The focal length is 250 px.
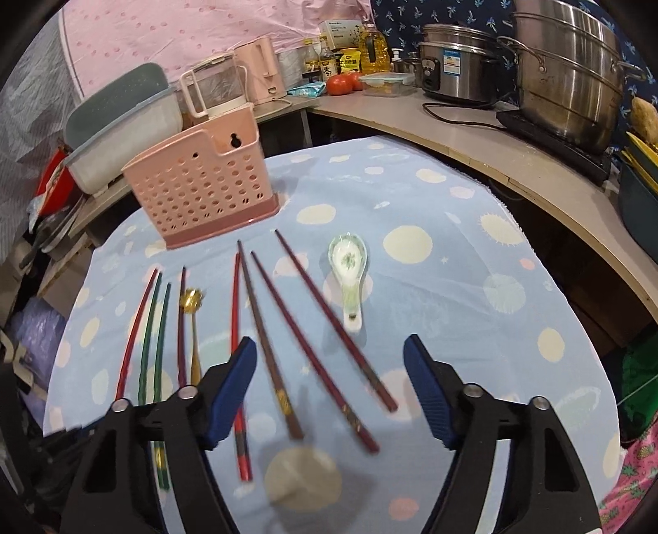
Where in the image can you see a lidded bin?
[123,124]

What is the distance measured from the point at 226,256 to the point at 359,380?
0.212 metres

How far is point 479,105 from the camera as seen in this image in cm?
52.8

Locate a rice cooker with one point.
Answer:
[456,60]

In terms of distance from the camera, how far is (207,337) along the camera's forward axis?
8.58 inches

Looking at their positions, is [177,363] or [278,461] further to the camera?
[177,363]

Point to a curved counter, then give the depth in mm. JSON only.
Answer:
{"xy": [494, 139], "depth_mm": 377}

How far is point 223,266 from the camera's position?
0.283 metres

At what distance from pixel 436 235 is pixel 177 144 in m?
0.309

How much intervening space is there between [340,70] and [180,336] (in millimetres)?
1072

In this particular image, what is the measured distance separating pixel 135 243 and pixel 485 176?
609 millimetres

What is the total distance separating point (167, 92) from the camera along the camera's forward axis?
47.1 centimetres

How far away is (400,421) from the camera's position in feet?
0.485

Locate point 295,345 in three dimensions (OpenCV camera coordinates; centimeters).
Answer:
(-2.8, 6.4, 20.2)

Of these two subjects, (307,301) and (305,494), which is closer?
(305,494)

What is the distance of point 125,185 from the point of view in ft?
1.562

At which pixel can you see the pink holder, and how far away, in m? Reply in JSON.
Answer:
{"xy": [201, 181], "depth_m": 0.272}

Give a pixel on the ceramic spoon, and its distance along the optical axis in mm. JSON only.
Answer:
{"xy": [348, 267], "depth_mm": 250}

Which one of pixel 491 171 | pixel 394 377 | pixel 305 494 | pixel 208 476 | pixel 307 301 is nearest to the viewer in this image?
pixel 208 476

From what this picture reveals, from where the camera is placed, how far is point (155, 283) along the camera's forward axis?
0.932ft

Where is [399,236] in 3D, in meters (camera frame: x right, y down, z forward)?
(0.076, -0.033, 0.269)

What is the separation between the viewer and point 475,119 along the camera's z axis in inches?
18.24

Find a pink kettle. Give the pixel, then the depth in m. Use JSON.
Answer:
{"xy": [262, 70], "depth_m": 0.623}
